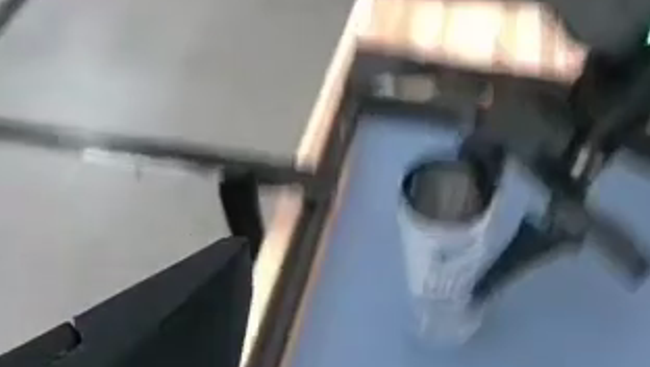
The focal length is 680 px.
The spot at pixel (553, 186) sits 0.40 m from the camera.
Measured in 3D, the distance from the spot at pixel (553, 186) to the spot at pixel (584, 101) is 0.06 m.
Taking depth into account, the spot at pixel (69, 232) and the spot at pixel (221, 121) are 0.46 m apart.
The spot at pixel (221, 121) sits 1.80 m from the camera.
